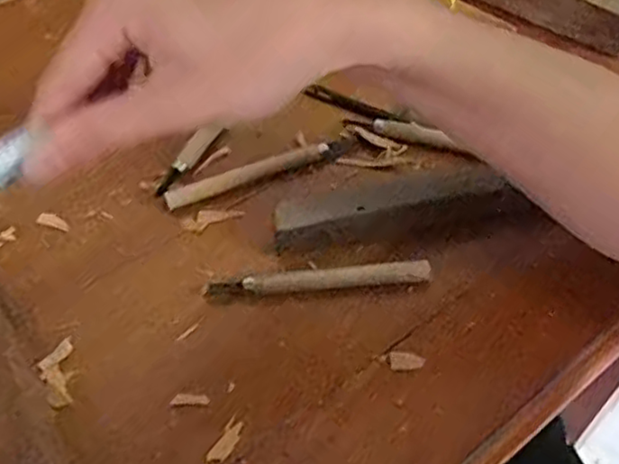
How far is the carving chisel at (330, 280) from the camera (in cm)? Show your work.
Opposite edges: (203, 290), (431, 270)
Physical span ≈ 12.8 cm
Span in the image = √((431 - 203)² + (290 - 270)²) = 229 px
Focal length ≈ 680 px
Depth = focal length · physical span / span in the image = 680 · 12.8 / 229 = 38.0 cm
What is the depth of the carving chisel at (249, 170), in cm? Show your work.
Opposite edges: (165, 203), (355, 140)
Physical span ≈ 13.1 cm
Span in the image = √((355 - 165)² + (203 - 140)²) = 200 px
Depth = focal length · physical span / span in the image = 680 · 13.1 / 200 = 44.5 cm
